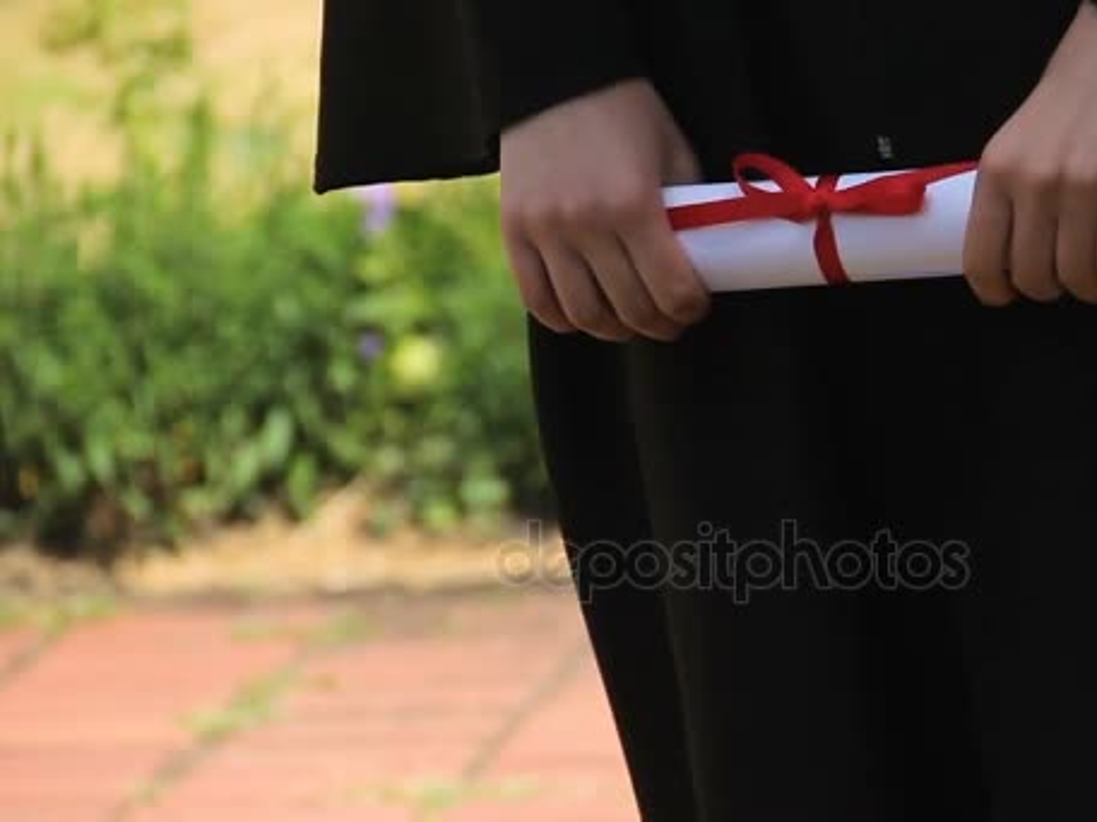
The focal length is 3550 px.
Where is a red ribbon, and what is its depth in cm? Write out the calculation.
Location: (814, 203)
Edges: (667, 212), (973, 169)
Size in the image = √((973 - 667)² + (212 - 169)²) = 309 px
Actual size ≈ 12.4 cm
Distance = focal length × actual size / size in the image = 3550 × 12.4 / 309 = 142.5 cm
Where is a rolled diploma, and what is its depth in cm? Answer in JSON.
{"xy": [924, 231], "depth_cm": 140.2}
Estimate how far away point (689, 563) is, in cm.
153.8
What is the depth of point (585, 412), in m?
1.618
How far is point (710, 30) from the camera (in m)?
1.486
